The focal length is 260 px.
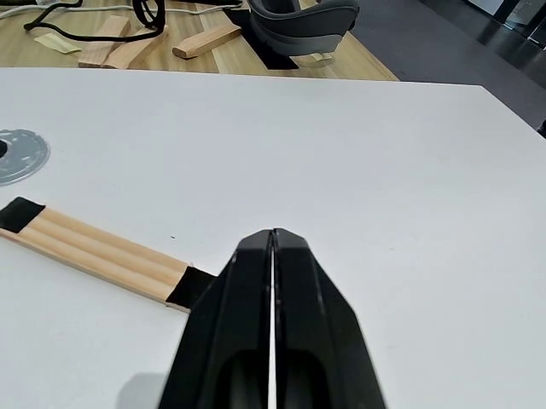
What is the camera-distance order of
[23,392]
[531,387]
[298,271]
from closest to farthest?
[298,271] < [23,392] < [531,387]

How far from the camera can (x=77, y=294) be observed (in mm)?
142

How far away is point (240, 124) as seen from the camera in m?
0.256

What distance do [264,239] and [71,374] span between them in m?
0.118

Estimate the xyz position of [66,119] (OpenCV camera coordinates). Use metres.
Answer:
(-0.171, -0.083, 0.214)

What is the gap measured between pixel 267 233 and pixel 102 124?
20.8 cm

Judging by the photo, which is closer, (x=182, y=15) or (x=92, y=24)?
(x=92, y=24)

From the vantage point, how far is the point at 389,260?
0.646ft

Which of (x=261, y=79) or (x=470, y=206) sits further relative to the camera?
(x=261, y=79)

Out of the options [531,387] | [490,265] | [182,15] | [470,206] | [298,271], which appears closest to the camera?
[298,271]

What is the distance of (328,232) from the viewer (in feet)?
0.661

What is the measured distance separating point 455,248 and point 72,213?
0.289m

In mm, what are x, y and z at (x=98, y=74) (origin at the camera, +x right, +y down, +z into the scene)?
(-174, -146, 259)

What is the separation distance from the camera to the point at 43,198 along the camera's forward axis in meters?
0.172

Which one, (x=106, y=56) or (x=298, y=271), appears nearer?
(x=298, y=271)

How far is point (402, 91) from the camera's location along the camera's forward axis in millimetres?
370

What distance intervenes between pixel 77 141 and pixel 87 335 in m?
0.153

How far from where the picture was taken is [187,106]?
25.8cm

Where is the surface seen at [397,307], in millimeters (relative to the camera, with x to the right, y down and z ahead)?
(85, 59, 176)

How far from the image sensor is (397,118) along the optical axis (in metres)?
0.323

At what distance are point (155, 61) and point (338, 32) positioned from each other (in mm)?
241

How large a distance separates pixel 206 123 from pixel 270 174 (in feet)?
0.275

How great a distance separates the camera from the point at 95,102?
9.18 inches
